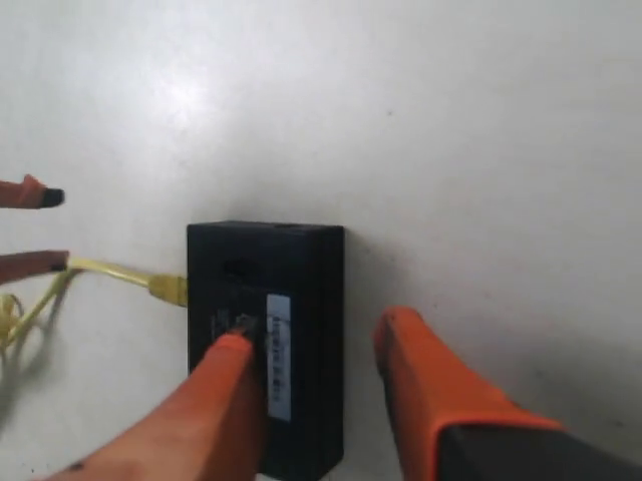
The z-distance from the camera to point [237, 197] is 19.5 cm.
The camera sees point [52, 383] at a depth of 27.4 cm.
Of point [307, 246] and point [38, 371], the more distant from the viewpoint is point [38, 371].
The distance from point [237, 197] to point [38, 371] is 17.9 cm.
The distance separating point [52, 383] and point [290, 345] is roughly 18.8 cm.
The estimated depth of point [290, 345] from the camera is 15.6 cm.
